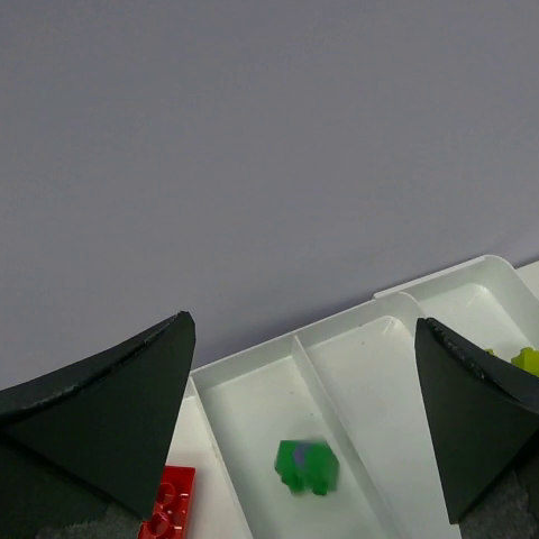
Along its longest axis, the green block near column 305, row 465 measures 4.4cm.
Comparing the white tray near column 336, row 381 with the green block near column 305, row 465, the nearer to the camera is the green block.
